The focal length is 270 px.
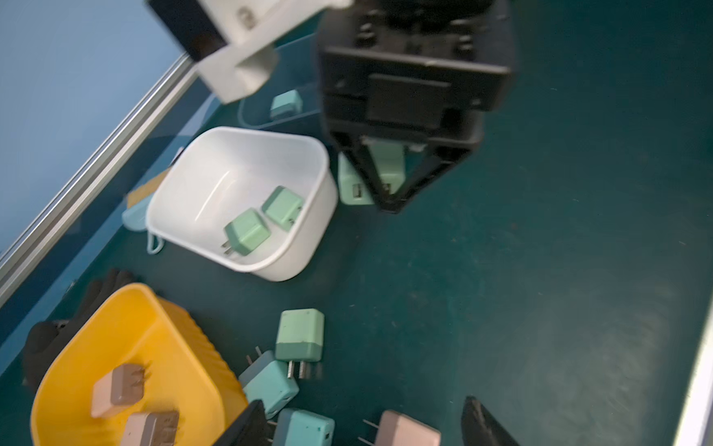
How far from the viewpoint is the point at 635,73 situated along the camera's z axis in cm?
28.8

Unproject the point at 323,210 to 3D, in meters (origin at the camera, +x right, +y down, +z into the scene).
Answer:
(-0.035, -0.011, 0.302)

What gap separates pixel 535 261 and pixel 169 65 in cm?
61.4

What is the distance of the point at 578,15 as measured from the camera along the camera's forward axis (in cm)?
34.7

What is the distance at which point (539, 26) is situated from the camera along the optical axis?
36.0cm

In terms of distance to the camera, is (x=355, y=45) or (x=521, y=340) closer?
(x=355, y=45)

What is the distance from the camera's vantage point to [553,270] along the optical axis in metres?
0.231

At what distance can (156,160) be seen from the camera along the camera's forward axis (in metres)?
0.519

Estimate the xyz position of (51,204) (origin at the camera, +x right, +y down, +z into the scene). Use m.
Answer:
(-0.454, -0.025, 0.423)

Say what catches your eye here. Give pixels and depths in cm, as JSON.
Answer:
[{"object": "white plastic tub", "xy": [214, 185], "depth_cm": 42.6}]

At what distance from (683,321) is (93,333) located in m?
0.555

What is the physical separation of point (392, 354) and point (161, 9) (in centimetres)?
25.4

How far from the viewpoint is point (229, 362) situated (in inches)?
11.54

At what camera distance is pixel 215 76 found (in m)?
0.125

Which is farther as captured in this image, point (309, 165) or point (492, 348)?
point (309, 165)

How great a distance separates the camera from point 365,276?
0.286 meters

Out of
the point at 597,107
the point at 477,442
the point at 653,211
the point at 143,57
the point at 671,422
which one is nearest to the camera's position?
the point at 477,442

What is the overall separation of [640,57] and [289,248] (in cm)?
41.4
